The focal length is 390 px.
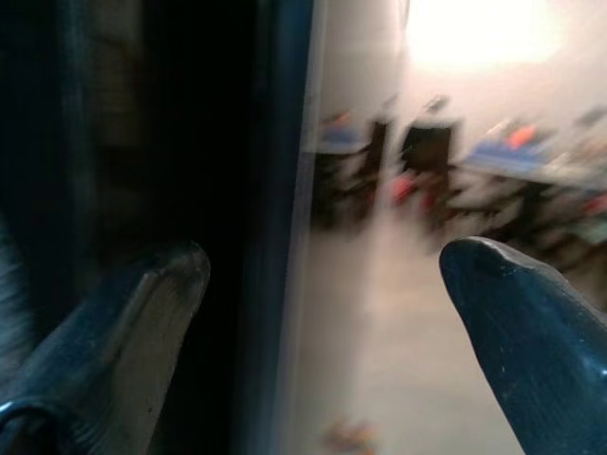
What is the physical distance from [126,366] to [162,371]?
0.56 inches

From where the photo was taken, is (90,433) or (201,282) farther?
(201,282)

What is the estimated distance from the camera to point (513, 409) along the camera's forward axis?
7.0cm

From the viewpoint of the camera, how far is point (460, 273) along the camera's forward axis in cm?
9.1

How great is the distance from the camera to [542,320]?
6.3cm

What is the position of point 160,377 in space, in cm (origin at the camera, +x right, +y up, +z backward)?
(-2.7, -3.0, -7.4)

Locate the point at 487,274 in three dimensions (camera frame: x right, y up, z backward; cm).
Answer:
(3.9, -1.1, -8.1)

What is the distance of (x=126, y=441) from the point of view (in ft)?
0.209

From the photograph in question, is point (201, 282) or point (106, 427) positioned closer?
point (106, 427)

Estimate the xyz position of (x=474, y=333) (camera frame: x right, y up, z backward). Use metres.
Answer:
(0.038, -0.025, -0.085)

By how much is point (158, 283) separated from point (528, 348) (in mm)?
68

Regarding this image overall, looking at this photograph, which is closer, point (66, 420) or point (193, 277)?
point (66, 420)

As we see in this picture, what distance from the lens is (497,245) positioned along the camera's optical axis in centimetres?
8.0

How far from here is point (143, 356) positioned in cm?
6.7

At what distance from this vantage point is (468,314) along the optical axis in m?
0.088

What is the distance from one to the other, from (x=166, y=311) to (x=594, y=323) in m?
0.074

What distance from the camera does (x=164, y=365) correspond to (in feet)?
0.250

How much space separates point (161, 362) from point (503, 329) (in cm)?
6.6

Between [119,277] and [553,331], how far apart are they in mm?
75

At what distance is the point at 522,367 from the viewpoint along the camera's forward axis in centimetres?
6.8
